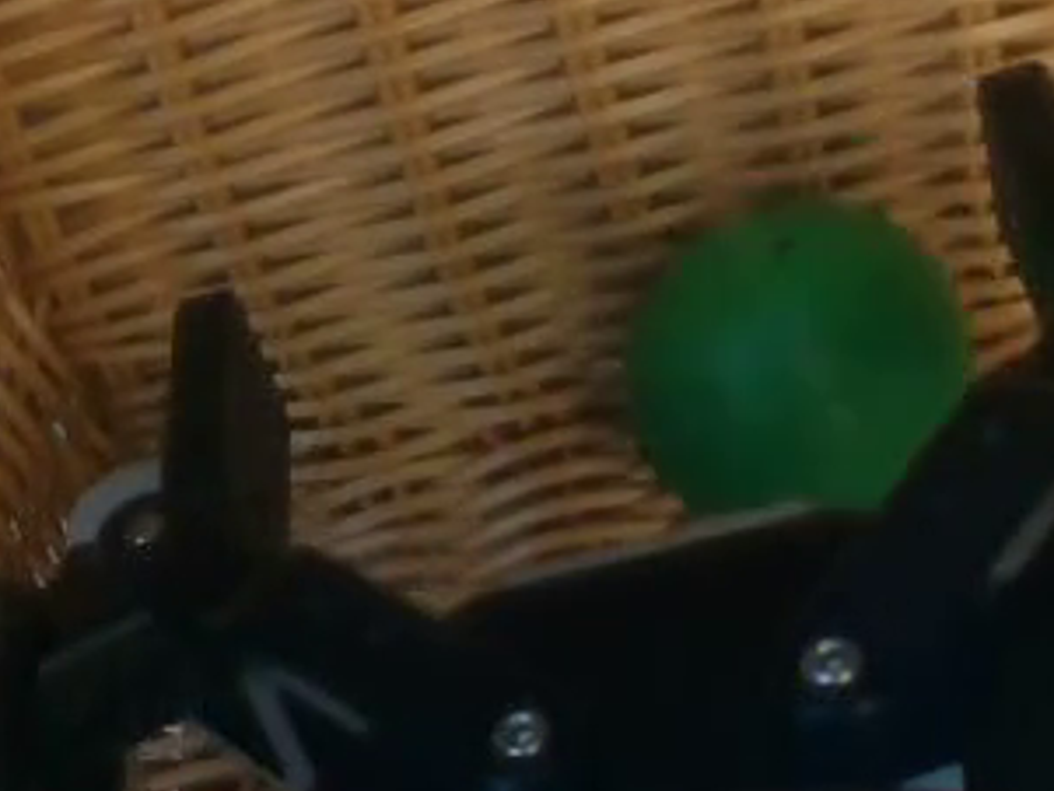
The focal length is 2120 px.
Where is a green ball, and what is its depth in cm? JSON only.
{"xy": [803, 341], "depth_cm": 26.2}
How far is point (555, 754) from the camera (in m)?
0.136
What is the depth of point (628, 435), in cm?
30.3
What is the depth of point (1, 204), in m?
0.295
